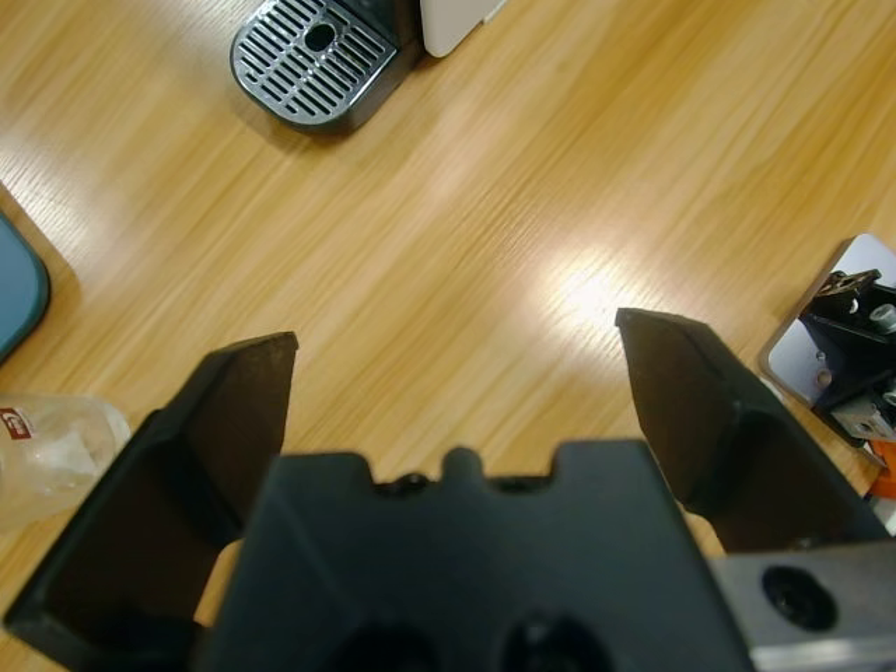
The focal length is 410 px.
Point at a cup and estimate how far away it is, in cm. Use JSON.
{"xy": [55, 451], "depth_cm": 20.5}
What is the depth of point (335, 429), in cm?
25.8
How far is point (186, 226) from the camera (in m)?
0.26
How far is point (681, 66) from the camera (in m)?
0.27
